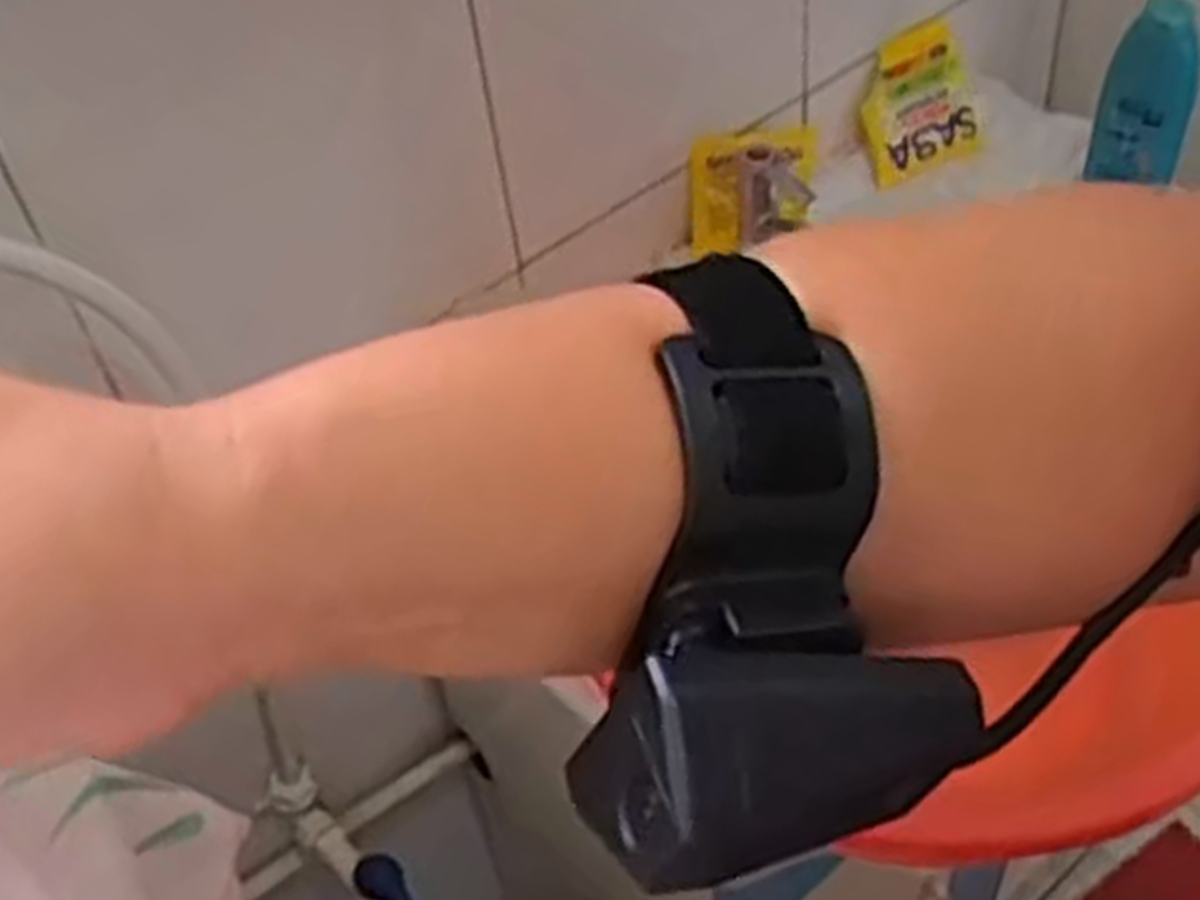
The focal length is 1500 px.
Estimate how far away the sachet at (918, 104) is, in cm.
108.5
